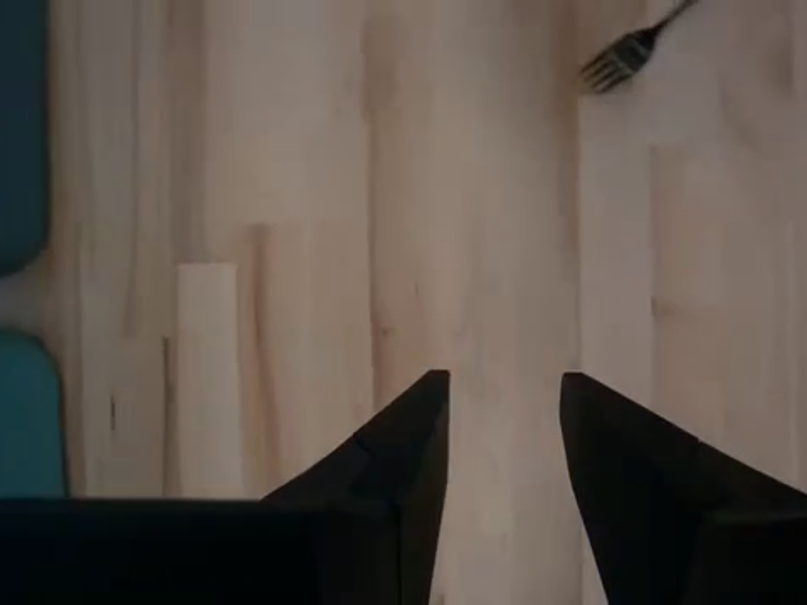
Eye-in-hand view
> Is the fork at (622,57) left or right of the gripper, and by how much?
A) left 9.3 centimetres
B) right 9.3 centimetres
B)
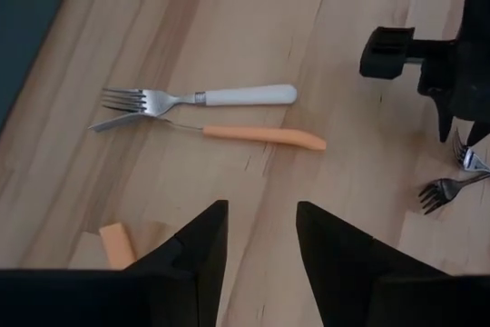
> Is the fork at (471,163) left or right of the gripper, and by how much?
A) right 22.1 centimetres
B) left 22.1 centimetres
A)
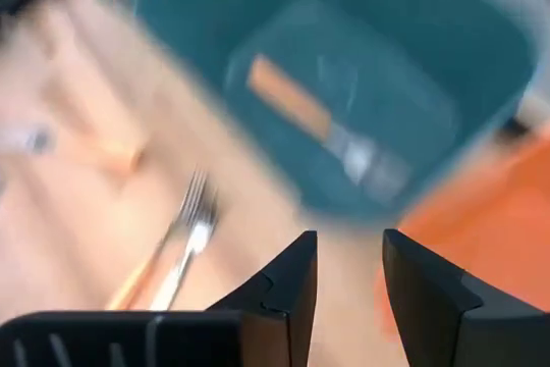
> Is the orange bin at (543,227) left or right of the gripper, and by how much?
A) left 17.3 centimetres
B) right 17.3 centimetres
B)
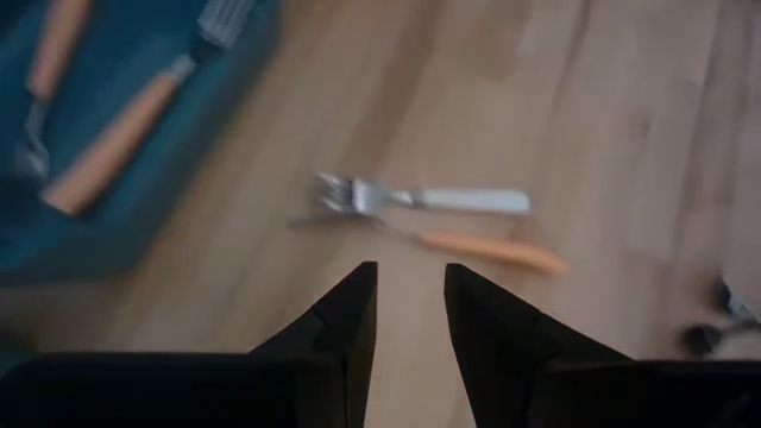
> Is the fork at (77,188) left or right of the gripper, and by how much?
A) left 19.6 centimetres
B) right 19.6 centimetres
A)
